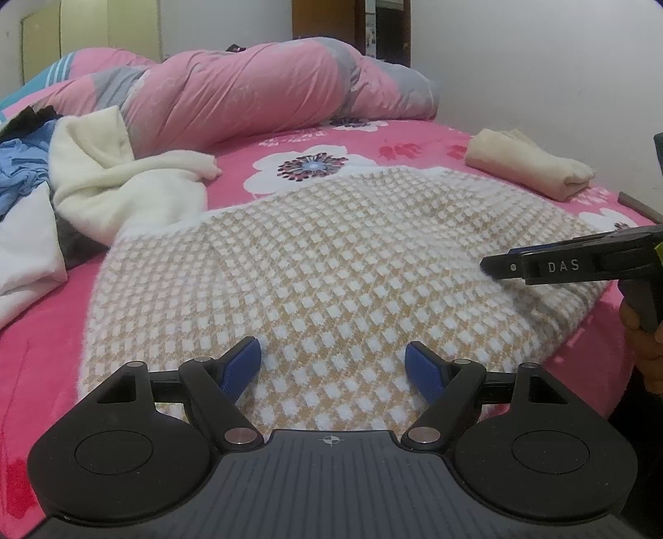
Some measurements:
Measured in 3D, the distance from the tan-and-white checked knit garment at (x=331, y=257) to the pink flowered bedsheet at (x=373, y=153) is 457 mm.
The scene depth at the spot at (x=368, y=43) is 2356 mm.
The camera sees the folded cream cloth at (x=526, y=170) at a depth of 455 mm.
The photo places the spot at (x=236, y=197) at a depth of 446 mm.
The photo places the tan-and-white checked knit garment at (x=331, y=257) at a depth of 221 mm.
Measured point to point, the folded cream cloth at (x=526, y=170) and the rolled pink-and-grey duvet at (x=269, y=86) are 564 mm apart.
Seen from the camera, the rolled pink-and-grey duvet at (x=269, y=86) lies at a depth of 606 mm.
